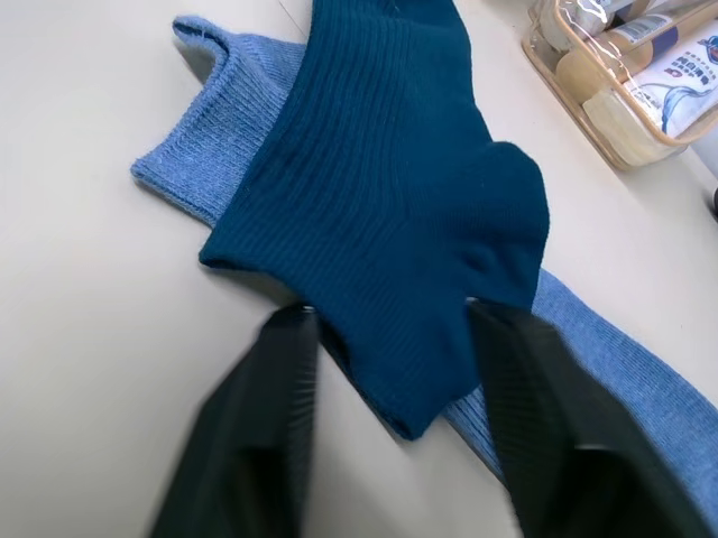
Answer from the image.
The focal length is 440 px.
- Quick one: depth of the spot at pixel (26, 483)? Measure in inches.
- 2.6 in
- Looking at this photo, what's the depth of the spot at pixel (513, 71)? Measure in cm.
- 26.3 cm
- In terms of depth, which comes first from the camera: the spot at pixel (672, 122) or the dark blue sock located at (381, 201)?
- The dark blue sock located at (381, 201)
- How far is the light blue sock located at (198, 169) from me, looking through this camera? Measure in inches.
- 4.0 in
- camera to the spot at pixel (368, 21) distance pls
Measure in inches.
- 5.6 in
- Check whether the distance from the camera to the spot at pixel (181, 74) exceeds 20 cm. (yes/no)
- No
